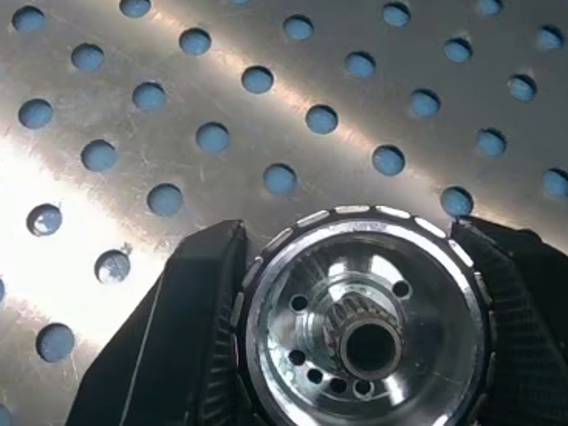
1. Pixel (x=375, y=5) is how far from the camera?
13.7 centimetres
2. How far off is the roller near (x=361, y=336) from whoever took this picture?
8.1 centimetres
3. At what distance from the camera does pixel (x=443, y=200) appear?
12.4 centimetres
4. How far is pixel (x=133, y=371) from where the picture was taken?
6.6 centimetres
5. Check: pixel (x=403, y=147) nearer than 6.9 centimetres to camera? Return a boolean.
False
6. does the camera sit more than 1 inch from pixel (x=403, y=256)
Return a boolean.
True
